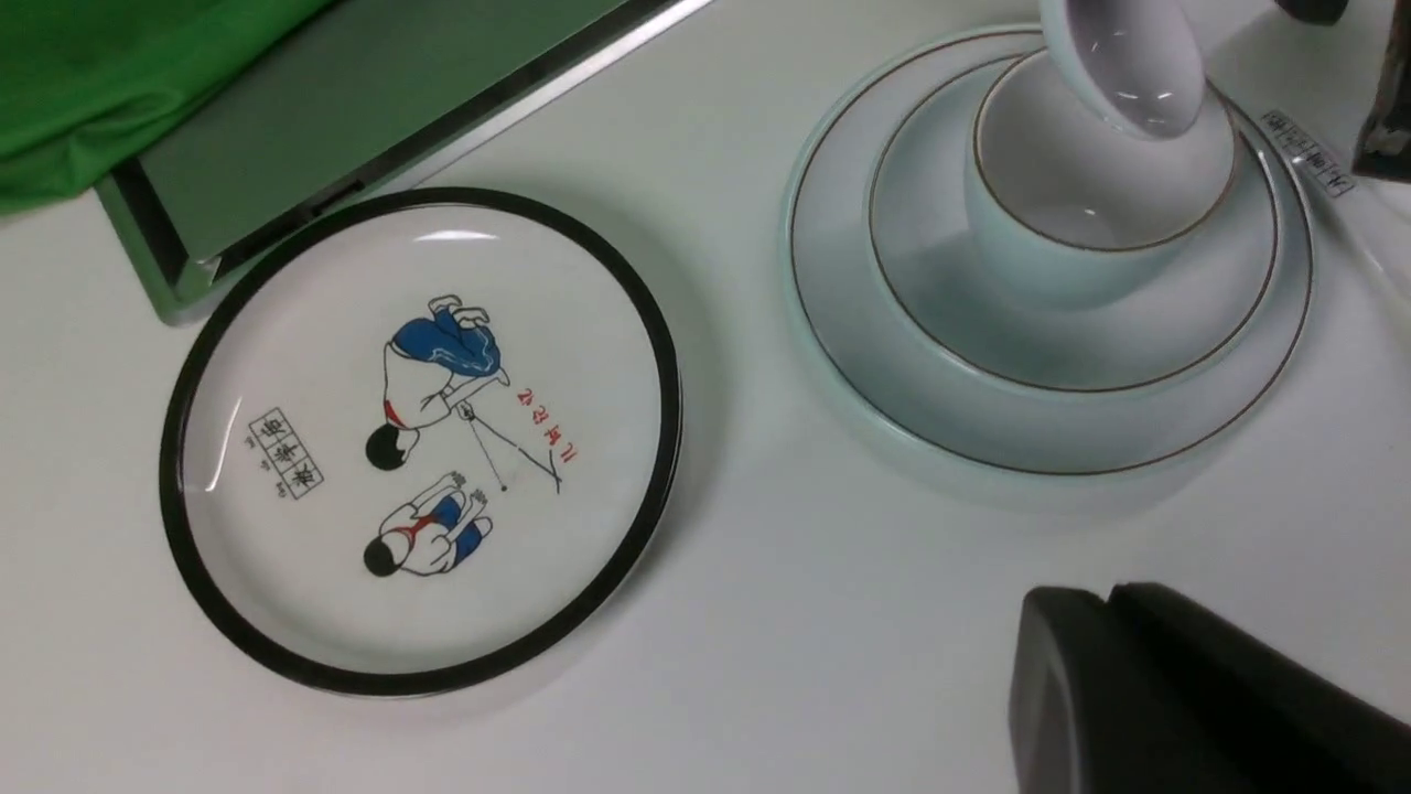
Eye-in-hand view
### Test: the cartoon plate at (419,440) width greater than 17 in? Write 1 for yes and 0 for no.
0

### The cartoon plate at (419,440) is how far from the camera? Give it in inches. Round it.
15

